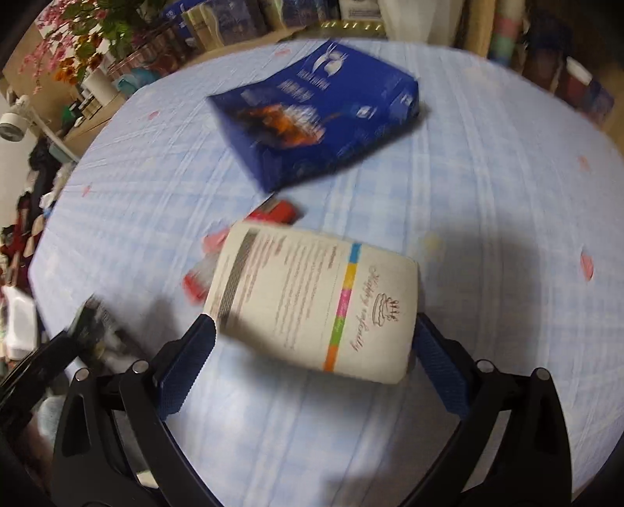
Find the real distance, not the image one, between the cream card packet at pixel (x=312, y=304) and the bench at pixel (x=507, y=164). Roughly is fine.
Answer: Estimated: 0.19 meters.
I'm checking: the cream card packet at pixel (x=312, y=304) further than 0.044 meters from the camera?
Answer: Yes.
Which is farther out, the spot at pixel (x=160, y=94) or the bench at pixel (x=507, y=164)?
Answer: The farther one is the spot at pixel (x=160, y=94).
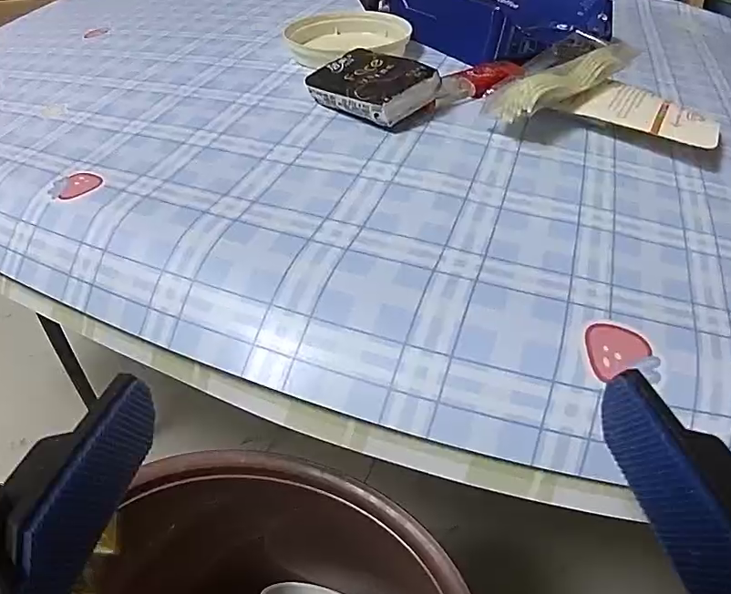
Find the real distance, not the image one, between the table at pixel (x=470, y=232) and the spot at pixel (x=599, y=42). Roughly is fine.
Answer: Estimated: 0.22 meters.
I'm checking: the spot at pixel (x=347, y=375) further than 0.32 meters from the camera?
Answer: No.
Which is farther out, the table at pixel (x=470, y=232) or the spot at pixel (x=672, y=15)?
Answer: The farther one is the spot at pixel (x=672, y=15).
